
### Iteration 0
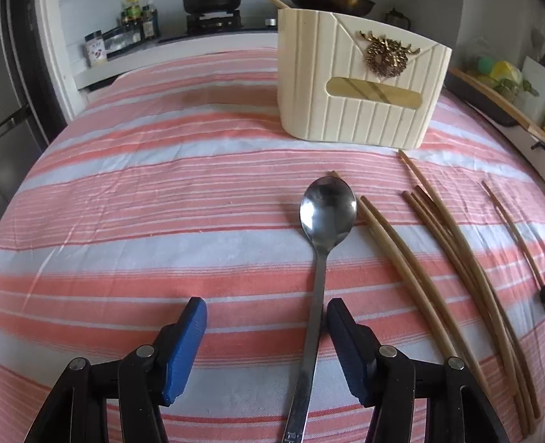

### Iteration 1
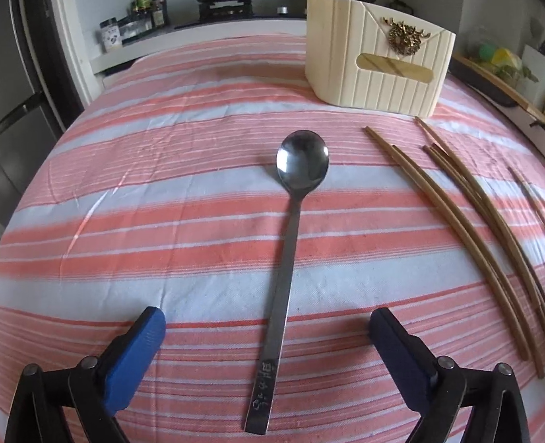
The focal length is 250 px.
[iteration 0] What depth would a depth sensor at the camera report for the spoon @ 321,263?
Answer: 13 centimetres
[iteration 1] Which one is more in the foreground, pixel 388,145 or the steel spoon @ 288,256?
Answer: The steel spoon @ 288,256
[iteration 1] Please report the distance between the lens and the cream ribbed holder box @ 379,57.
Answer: 19 centimetres
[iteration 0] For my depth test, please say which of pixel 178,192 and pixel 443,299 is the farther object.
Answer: Pixel 178,192
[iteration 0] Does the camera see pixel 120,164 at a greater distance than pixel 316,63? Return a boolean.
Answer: True
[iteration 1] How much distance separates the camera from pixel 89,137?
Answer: 22 centimetres
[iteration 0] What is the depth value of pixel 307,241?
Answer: 15 centimetres
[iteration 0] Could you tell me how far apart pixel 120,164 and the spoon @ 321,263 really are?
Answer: 20 centimetres
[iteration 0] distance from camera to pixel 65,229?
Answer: 15 centimetres
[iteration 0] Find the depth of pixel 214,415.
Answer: 8 centimetres
